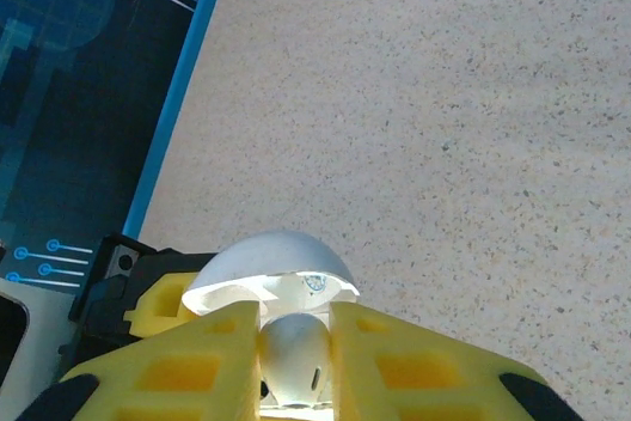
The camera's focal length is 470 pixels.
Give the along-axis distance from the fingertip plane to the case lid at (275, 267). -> Estimated 0.5 inches.
